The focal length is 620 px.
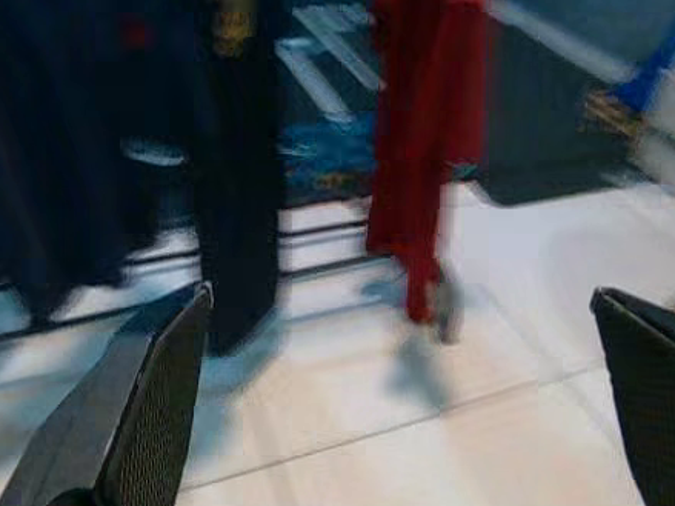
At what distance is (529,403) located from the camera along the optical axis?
101.1cm

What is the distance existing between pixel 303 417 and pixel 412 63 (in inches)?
21.57

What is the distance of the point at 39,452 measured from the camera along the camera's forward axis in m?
0.073

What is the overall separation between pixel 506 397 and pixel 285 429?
0.362 metres

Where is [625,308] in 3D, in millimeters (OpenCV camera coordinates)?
(48, 9, 104)

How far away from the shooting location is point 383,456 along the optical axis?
3.024 feet

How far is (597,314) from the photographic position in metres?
0.116

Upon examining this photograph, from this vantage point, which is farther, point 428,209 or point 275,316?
point 275,316

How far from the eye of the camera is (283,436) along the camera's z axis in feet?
3.064

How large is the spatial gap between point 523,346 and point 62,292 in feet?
2.494

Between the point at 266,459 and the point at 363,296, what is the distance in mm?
385

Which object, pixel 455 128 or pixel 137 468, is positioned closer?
pixel 137 468

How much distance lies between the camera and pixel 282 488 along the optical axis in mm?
873

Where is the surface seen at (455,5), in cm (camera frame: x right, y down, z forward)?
(14.1, -29.6, 73.0)

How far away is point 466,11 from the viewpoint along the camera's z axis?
0.730 meters

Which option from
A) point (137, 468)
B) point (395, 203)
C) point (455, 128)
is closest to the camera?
point (137, 468)

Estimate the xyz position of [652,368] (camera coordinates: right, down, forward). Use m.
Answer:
(0.046, 0.017, 0.092)

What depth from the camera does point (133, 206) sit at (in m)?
0.839

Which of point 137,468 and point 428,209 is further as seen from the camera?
point 428,209

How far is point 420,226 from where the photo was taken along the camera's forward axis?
0.913 meters

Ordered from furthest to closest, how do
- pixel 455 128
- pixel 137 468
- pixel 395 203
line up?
pixel 395 203 > pixel 455 128 > pixel 137 468

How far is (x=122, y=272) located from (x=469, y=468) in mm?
564

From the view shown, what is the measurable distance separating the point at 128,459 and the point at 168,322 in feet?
0.067
